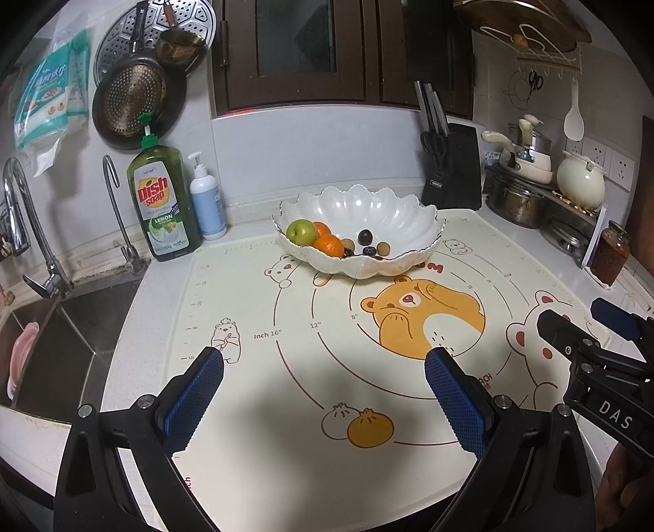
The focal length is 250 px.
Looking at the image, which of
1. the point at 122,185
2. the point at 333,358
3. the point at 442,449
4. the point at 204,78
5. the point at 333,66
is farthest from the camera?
the point at 333,66

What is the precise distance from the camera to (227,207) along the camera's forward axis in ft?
1.72

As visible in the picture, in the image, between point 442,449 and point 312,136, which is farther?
point 312,136

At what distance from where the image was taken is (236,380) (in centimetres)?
24.0

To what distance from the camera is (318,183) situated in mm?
564

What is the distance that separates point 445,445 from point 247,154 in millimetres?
586

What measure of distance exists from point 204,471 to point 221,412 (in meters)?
0.07

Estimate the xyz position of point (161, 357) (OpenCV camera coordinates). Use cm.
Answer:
(-20.6, 10.0, 25.8)

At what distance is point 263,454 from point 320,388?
0.287 ft

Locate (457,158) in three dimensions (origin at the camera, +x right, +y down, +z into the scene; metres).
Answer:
(0.311, -0.279, 0.479)

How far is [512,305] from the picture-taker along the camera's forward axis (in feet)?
1.00

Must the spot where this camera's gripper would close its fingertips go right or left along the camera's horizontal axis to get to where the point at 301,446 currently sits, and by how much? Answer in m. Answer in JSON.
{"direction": "left", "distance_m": 0.019}

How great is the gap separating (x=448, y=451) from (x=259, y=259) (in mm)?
390

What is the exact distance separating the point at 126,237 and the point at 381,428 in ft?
1.81

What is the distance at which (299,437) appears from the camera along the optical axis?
0.630 ft

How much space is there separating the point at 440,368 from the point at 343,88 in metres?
0.64

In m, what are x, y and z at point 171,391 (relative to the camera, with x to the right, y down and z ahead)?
(-0.054, 0.040, 0.070)

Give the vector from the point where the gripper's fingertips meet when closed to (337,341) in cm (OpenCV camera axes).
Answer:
(1.5, 3.8, 15.0)

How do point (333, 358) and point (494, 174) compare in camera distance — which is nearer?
point (333, 358)

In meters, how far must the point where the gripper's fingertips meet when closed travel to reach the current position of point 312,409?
0.12

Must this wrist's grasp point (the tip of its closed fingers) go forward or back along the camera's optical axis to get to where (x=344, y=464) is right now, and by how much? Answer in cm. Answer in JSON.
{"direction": "forward", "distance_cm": 3.9}

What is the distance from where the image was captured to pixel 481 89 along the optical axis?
20.08 inches

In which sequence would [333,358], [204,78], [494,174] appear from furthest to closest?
[494,174]
[204,78]
[333,358]

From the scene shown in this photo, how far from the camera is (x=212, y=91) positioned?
0.40 meters

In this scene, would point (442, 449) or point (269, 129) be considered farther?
point (269, 129)

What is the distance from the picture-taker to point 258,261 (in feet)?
1.38

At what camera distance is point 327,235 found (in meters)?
0.35
